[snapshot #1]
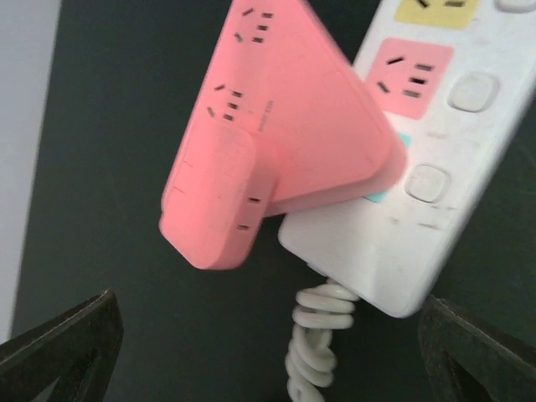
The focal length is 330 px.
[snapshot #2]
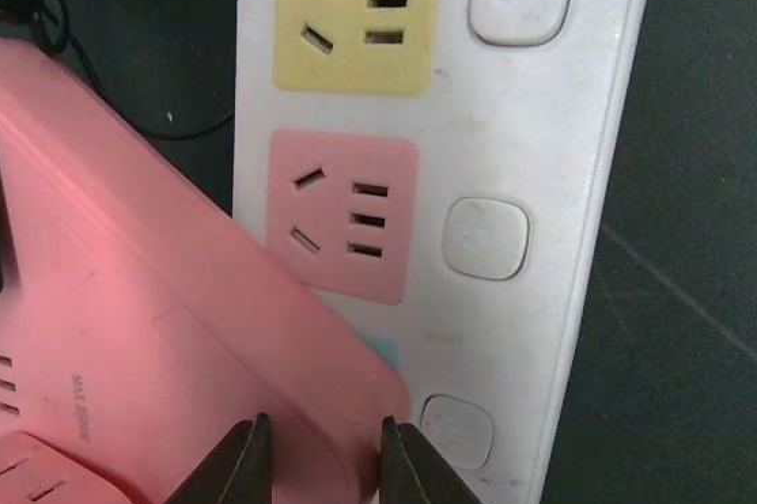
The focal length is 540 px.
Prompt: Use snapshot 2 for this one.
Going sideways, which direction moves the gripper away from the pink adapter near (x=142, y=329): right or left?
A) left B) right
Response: B

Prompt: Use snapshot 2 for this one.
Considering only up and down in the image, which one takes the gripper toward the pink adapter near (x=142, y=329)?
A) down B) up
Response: B

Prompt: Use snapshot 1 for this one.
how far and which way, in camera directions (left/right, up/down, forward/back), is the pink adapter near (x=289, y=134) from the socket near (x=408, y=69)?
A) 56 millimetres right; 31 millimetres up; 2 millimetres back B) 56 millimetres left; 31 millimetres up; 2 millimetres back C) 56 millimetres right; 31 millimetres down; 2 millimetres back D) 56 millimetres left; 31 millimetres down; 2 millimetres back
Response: D

